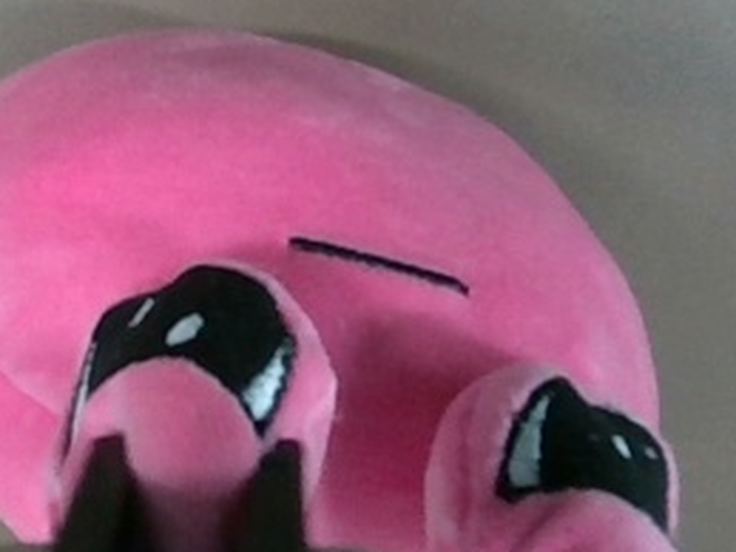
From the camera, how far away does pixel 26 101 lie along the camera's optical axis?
0.251 m

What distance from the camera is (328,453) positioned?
0.221 meters

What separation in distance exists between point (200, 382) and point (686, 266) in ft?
0.776

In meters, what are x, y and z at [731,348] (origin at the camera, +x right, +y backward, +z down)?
(0.118, -0.377, 0.022)

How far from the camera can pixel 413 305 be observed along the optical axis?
0.217m

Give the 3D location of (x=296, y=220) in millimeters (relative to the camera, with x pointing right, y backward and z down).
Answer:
(-14, -216, -11)

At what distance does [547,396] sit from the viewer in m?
0.196

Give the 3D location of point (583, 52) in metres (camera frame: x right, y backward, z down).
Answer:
(0.065, -0.334, -0.068)

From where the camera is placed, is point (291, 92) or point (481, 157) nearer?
point (291, 92)

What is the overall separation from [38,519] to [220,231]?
0.080m

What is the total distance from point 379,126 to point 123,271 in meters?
0.063

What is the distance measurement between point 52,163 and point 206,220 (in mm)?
38

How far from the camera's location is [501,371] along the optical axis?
8.10 inches

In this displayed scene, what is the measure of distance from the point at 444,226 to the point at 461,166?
1.02 inches

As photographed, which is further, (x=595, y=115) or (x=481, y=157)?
(x=595, y=115)

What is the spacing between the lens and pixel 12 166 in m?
0.231

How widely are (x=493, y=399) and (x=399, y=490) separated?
3.0 cm

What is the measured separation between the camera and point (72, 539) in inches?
5.26

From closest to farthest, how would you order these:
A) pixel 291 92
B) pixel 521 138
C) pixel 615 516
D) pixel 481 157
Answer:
pixel 615 516 < pixel 291 92 < pixel 481 157 < pixel 521 138

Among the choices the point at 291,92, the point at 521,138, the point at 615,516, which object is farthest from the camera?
the point at 521,138

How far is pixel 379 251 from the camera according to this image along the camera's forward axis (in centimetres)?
21.7

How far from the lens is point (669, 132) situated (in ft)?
1.142
